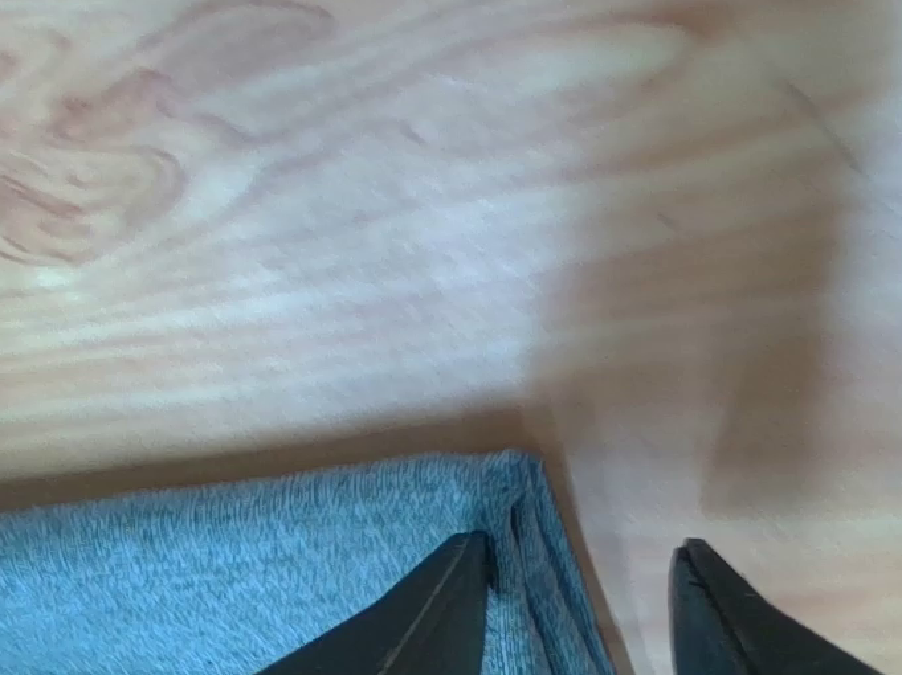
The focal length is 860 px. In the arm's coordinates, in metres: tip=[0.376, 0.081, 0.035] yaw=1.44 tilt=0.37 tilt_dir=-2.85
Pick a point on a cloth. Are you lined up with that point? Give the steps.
Cloth: pixel (102, 608)
Where the gripper would land: (588, 503)
Gap right in the image ≈ -0.102 m
Gap up in the image ≈ -0.028 m
Image right, in the arm's axes = (cos(yaw), sin(yaw)) = (cos(1.44), sin(1.44)) = (0.130, 0.991)
Image up, in the arm's axes = (-sin(yaw), cos(yaw)) = (-0.991, 0.130)
Move = gap right × image right + gap up × image up = -0.102 × (0.130, 0.991) + (-0.028) × (-0.991, 0.130) = (0.014, -0.105) m
Target = tip + move = (0.376, 0.081) + (0.014, -0.105) = (0.390, -0.024) m
Length of the move = √(0.014² + (-0.105)²) = 0.106 m
Lined up (within 0.02 m)? 0.106 ≥ 0.02, so no
